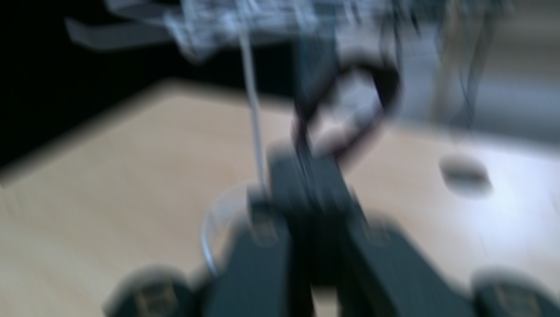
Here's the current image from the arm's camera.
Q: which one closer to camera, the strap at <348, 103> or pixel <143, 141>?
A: pixel <143, 141>
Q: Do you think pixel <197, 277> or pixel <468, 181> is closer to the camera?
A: pixel <197, 277>
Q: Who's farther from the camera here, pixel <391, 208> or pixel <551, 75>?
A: pixel <551, 75>
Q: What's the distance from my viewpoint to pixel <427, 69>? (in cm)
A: 225.6
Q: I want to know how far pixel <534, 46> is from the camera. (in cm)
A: 118.9
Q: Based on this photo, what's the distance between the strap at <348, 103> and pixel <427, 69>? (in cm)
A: 69.7
